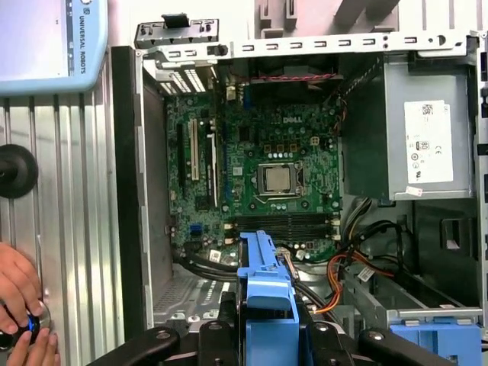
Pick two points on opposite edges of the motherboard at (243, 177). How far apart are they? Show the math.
Real span ≈ 24.2 cm
Edge pixels: (169, 179), (338, 176)
Span in the image = √((338 − 169)² + (179 − 176)²) = 169 px
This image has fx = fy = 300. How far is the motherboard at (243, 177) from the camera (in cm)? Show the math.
Depth = focal length × real span / span in the image = 300 × 24.2 / 169 = 43.0 cm
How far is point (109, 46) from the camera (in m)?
0.452
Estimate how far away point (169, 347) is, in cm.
9.9
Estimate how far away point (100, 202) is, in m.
0.459
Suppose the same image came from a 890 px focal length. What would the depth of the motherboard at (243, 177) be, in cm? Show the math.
Depth = focal length × real span / span in the image = 890 × 24.2 / 169 = 127.4 cm
